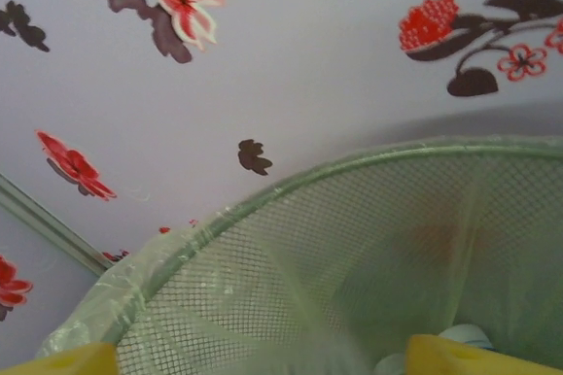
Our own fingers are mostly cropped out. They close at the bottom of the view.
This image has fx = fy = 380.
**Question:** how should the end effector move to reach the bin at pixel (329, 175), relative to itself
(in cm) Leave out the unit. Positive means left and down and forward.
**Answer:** [-3.4, -1.1, +10.2]

